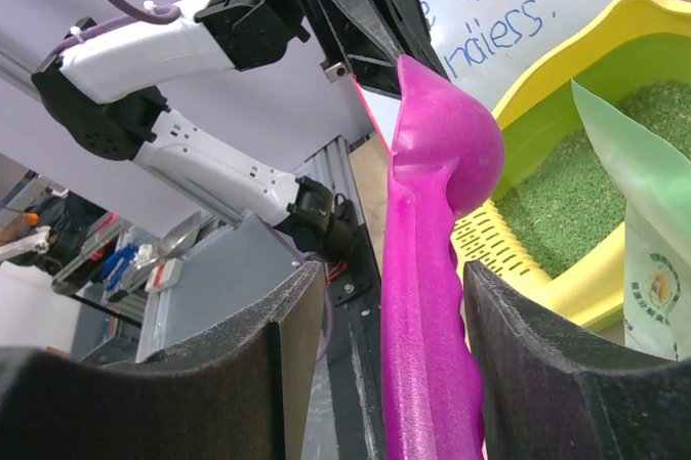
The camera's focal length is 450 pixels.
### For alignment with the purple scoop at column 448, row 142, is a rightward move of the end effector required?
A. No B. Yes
B

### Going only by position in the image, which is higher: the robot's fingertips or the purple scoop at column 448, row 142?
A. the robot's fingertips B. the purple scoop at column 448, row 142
B

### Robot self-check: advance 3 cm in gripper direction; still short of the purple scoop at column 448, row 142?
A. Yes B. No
A

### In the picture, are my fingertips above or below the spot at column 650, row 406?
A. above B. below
A

